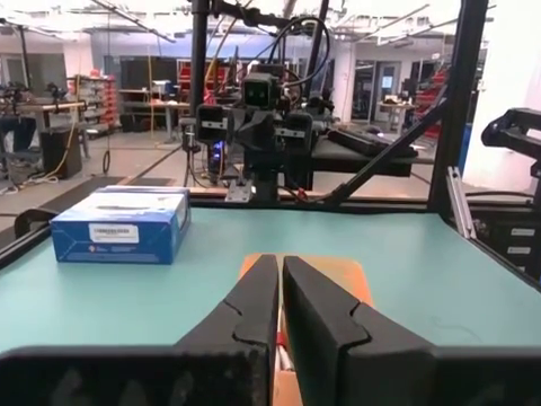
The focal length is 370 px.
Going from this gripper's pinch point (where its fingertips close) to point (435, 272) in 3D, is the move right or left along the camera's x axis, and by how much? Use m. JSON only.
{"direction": "right", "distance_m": 0.230}

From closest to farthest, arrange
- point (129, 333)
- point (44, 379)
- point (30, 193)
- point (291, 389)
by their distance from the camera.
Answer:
point (44, 379)
point (291, 389)
point (129, 333)
point (30, 193)

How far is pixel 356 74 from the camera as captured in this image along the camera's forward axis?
178.96 inches

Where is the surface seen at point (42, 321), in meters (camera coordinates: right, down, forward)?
(-0.248, 0.129, 0.377)

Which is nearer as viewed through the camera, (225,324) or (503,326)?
(225,324)

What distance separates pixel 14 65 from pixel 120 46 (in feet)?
4.232

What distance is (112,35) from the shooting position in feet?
15.295

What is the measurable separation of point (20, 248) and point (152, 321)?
282 millimetres

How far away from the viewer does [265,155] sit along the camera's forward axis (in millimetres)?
764

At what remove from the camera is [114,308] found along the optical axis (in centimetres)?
41.1

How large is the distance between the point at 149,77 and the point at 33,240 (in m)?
4.656

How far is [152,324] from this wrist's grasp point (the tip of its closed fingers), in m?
0.327

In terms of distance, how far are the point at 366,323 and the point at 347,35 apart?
4906 millimetres

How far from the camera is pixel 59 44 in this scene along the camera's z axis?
454.7 cm

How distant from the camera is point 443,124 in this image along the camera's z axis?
0.733 m

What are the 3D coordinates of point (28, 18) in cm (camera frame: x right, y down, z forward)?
(-300.6, -229.2, 432.3)

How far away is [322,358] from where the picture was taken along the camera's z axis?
6.9 centimetres

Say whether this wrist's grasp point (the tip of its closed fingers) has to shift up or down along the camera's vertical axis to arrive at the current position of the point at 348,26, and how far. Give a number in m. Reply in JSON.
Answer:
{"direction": "up", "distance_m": 2.125}

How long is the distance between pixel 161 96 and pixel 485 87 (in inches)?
147.21

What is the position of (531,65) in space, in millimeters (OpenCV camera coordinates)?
(2385, -1256, 3479)

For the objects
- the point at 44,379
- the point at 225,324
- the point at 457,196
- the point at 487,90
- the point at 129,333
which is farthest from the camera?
the point at 487,90

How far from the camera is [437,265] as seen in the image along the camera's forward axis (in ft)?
1.797

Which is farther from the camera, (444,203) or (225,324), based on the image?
(444,203)

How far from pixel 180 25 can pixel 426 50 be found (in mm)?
3124

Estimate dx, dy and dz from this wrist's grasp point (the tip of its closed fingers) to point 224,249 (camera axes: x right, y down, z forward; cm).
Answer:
(-7.5, 5.3, 45.4)

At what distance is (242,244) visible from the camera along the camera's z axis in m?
0.589

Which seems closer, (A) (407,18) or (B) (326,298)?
(B) (326,298)
